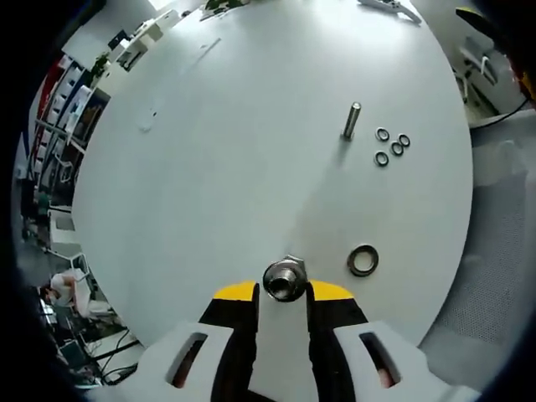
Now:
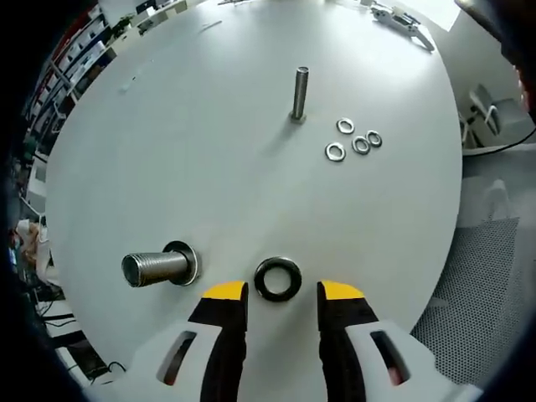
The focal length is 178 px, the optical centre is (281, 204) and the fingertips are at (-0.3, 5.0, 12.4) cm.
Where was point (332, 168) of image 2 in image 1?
[381, 172]
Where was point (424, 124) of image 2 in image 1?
[435, 114]
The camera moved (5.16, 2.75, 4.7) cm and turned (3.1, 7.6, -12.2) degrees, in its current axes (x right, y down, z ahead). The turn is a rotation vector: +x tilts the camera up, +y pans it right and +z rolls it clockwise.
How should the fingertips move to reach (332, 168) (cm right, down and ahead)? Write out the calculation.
Same point in image 1: (381, 172)
Lens distortion: large, but it has little effect on this depth
Without the rotation = (381, 172) rotated by (-3.1, -7.6, 12.2) degrees = (355, 201)
Disparity in y = 201 − 168 = 33 px
Pixels from centre = 201 − 204 = -3 px
Depth = (focal length × move down − pixels from centre × move ahead) ÷ disparity = (178 × 2.75 − (-3) × 4.7) ÷ 33 = (489.5 − (-14.1)) ÷ 33 = 503.6 ÷ 33 = 15.3 cm
Right of the camera ≈ 4.6 cm
Down from the camera ≈ -3.2 cm
Offset = (right, down, depth) − fingertips = (4.6, -3.2, 15.3) − (-0.3, 5.0, 12.4) = (4.9, -8.2, 2.9) cm
Between the fingers? no
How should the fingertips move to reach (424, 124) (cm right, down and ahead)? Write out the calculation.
Same point in image 1: (435, 114)
Lens distortion: too large to triangulate
Depth by eye ≈ 16.4 cm
Right of the camera ≈ 19.5 cm
Down from the camera ≈ -10.9 cm
Offset = (right, down, depth) − fingertips = (19.5, -10.9, 16.4) − (-0.3, 5.0, 12.4) = (19.8, -15.9, 4.0) cm
Between the fingers? no
